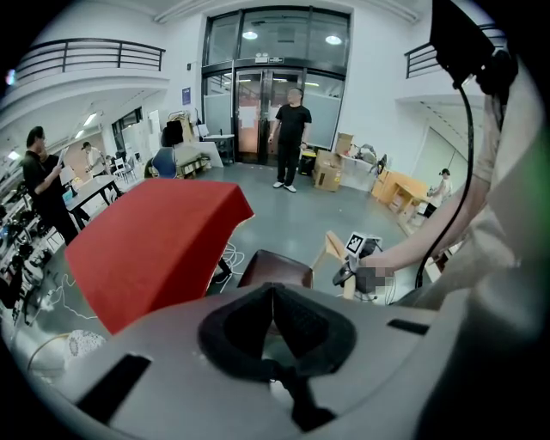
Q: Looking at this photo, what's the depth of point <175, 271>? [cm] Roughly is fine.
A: 25cm.
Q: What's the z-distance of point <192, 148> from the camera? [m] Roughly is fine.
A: The depth is 2.69m.
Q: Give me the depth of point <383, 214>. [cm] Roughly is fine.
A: 204cm from the camera.
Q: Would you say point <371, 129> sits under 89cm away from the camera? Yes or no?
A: no
